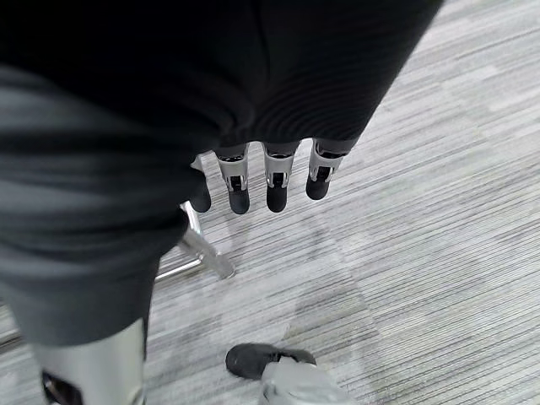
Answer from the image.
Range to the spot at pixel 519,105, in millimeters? 646 millimeters.
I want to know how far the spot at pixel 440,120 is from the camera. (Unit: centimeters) Roughly 66.9 centimeters.
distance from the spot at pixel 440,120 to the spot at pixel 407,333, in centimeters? I'd say 52.0 centimeters.
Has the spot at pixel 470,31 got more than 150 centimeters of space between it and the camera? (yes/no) No
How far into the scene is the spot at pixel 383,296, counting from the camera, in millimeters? I'd estimate 591 millimeters.
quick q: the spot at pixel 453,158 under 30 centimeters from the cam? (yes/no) No
